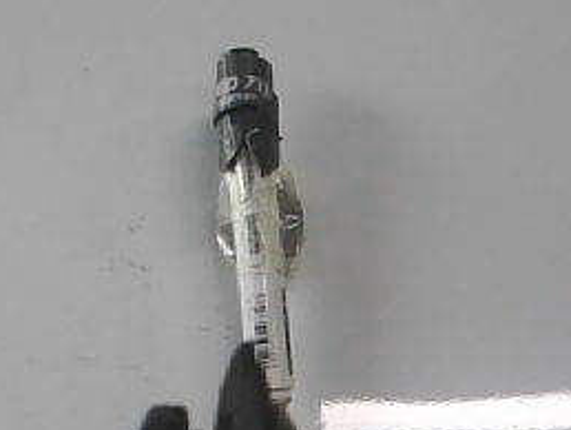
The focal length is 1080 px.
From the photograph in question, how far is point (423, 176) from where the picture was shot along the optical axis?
37.2 centimetres

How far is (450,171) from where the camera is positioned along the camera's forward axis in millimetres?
373

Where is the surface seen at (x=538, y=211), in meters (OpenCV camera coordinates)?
(0.085, -0.001, 0.371)

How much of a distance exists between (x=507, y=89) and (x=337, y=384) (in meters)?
0.118

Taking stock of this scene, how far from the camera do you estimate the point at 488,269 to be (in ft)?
1.200

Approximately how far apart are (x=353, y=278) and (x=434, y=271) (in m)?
0.027

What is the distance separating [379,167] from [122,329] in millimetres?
103

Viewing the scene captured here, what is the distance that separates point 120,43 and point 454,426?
17.3cm

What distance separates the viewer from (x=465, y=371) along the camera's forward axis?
35.8cm

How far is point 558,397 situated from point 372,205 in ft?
0.284

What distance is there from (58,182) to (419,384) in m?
0.139

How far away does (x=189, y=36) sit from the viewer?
0.382 metres

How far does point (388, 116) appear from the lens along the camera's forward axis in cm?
37.7

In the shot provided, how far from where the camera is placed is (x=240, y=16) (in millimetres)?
384

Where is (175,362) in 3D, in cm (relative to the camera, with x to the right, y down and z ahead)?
(-3.6, 4.9, 35.6)

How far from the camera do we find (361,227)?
367 millimetres

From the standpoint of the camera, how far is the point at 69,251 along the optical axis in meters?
0.363

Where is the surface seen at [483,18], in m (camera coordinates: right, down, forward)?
(0.069, -0.068, 0.386)
